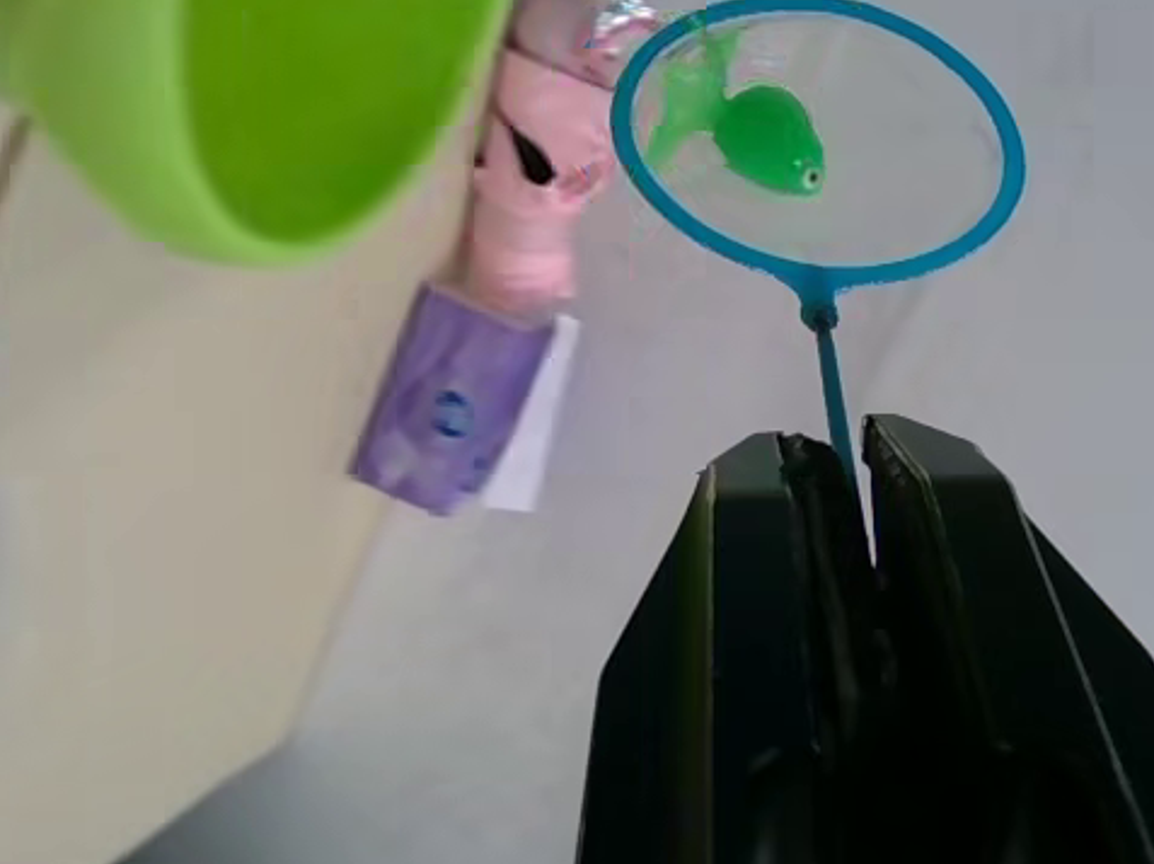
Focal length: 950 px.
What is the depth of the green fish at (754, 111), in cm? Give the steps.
Actual size ≈ 2.8 cm
Edge pixels: (665, 94), (810, 122)
Apparent size = √((810 − 665)² + (122 − 94)²) = 148 px
Depth = focal length × actual size ÷ apparent size = 950 × 2.8 ÷ 148 = 18.0 cm
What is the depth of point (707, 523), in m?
0.073
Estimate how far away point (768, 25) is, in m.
0.186
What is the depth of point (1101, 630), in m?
0.065
